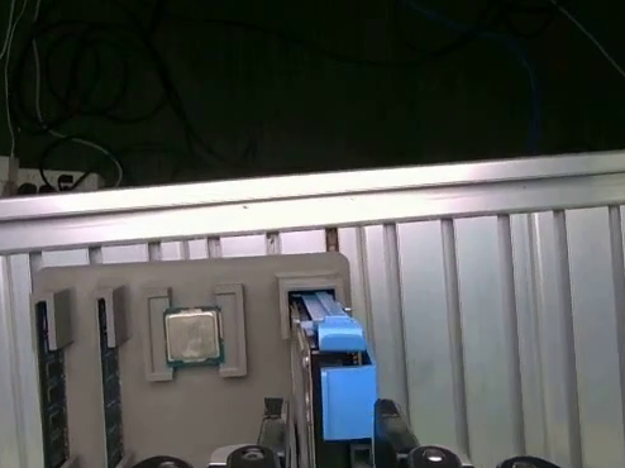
Q: Give me the width of the square silver processor chip, please. In inches, please. Return JSON.
A: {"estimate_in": 1.4}
Q: Estimate depth: the pale grey plastic parts tray. In inches, please. Return JSON.
A: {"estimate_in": 13.0}
Q: For this image, determine the depth of the square silver processor chip. In inches, please. Return JSON.
A: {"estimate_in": 12.4}
Q: which is deeper the disk or the ribbed aluminium worktop
Return JSON.
A: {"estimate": "ribbed aluminium worktop"}
